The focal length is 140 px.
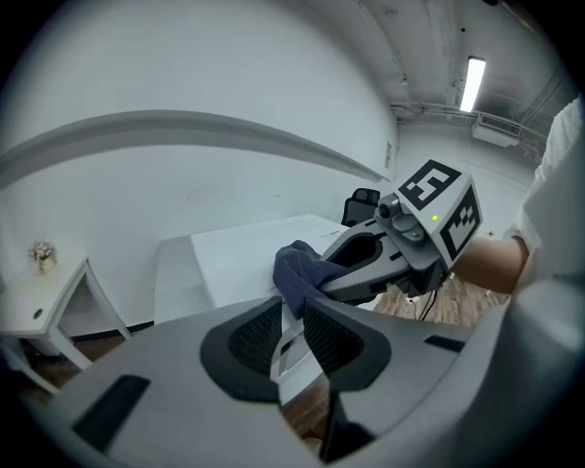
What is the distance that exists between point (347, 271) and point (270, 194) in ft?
3.586

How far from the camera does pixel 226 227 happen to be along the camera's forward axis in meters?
0.991

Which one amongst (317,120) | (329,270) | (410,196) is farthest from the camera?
(317,120)

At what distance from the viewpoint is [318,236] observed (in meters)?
0.365

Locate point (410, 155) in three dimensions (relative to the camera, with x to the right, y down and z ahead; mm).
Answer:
(2744, -1833, 2429)

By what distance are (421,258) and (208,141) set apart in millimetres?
1072

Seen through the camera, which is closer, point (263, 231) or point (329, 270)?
point (329, 270)

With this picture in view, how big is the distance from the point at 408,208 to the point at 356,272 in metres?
0.082

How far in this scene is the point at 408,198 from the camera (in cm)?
11.0

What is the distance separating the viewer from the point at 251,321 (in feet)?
0.223

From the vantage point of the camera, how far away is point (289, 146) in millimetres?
1093

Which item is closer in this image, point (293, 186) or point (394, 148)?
point (293, 186)

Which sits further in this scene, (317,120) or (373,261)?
(317,120)

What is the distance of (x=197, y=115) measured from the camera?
540 mm

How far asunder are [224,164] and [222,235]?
2.473 feet

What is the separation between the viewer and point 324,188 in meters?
1.570

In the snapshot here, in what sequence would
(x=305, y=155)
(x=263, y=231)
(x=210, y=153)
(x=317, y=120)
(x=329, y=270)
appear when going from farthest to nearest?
(x=305, y=155) > (x=317, y=120) > (x=210, y=153) > (x=263, y=231) > (x=329, y=270)

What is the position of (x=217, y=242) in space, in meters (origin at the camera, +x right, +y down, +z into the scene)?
(-0.163, 0.018, 0.284)

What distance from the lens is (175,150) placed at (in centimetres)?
60.6

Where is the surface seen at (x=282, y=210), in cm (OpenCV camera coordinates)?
(-9.4, -21.4, 127.7)

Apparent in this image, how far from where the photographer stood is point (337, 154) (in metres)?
1.399

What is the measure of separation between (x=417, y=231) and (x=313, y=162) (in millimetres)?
1433

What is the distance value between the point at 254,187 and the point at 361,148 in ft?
5.005
